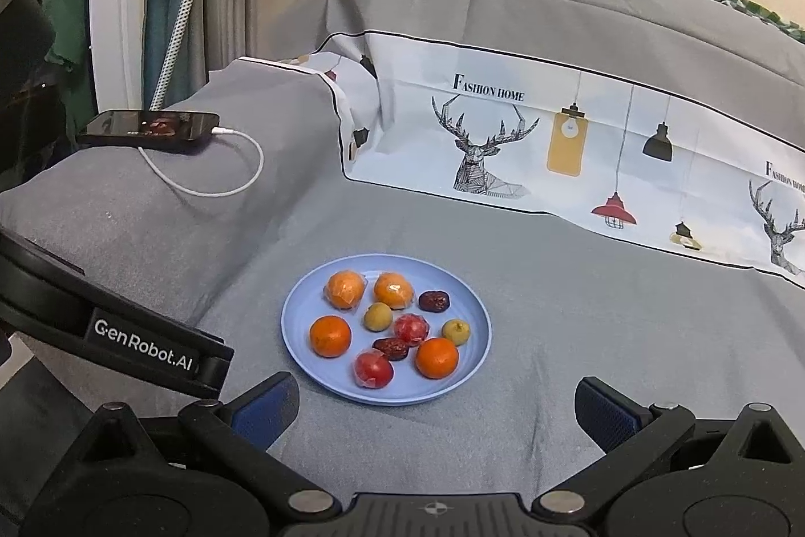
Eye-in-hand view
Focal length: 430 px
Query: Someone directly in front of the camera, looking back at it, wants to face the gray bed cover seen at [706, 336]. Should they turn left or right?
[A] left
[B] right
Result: A
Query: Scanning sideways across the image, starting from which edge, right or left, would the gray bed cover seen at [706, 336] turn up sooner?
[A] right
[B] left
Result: A
